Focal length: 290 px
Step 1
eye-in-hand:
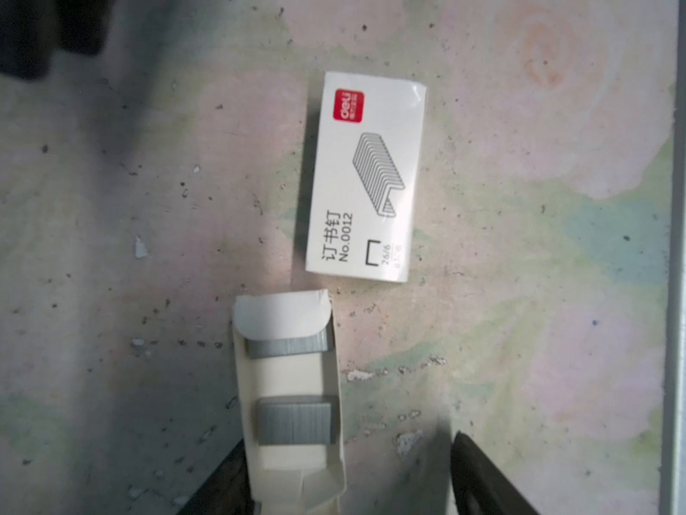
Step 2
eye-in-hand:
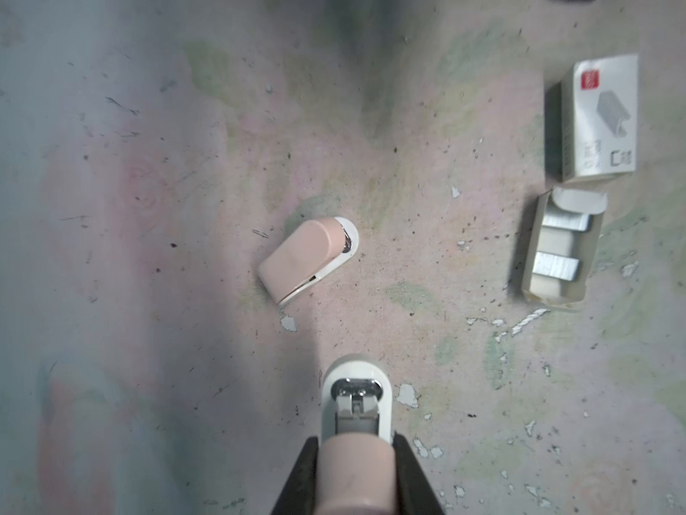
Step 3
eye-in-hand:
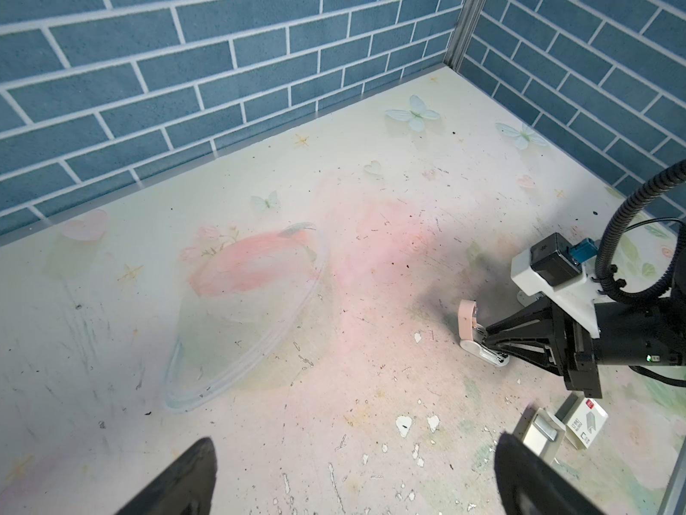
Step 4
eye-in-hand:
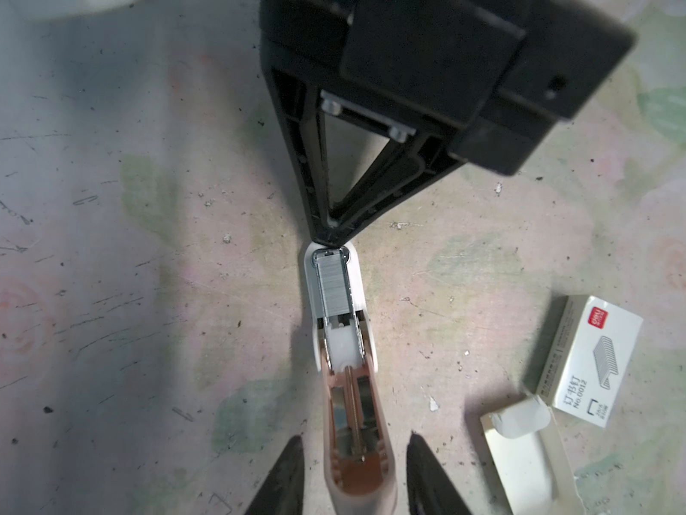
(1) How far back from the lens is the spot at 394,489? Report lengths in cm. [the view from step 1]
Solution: 9.2 cm
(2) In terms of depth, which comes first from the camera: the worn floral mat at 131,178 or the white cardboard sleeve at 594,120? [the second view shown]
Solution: the white cardboard sleeve
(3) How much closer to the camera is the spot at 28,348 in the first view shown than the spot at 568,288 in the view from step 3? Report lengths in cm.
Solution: 13.7 cm
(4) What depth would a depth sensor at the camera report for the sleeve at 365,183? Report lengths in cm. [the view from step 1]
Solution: 8.3 cm
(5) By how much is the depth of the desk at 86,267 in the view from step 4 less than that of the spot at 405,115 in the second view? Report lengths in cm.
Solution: 3.1 cm
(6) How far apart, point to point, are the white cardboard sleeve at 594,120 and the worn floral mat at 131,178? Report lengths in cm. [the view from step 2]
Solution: 29.3 cm
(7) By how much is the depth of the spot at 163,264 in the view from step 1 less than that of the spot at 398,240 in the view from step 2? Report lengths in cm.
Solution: 8.8 cm
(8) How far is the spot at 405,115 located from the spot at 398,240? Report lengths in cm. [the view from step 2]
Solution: 7.2 cm
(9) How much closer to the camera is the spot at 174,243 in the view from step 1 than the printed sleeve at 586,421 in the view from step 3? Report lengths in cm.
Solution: 21.5 cm
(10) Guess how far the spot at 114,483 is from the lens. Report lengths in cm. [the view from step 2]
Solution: 23.4 cm
